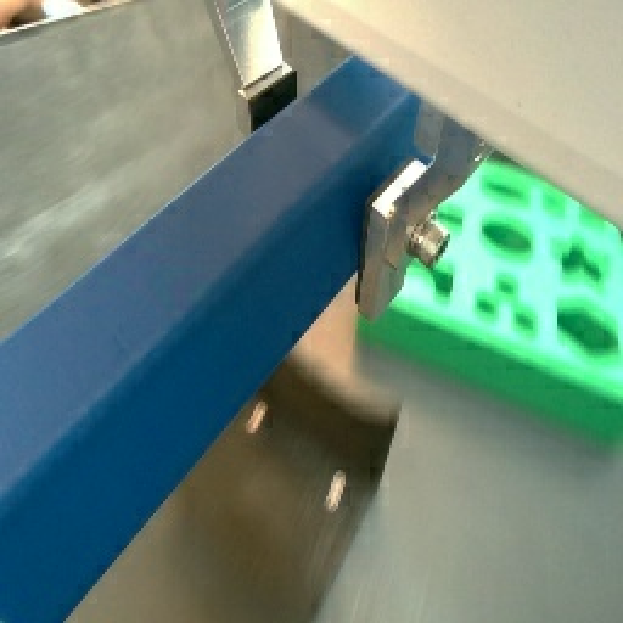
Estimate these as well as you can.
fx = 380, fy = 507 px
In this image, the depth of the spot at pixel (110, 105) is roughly 40.4cm.
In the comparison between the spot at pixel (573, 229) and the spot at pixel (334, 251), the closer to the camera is the spot at pixel (334, 251).
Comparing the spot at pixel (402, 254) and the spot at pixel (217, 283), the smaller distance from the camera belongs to the spot at pixel (217, 283).
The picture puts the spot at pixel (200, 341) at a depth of 9.6cm.
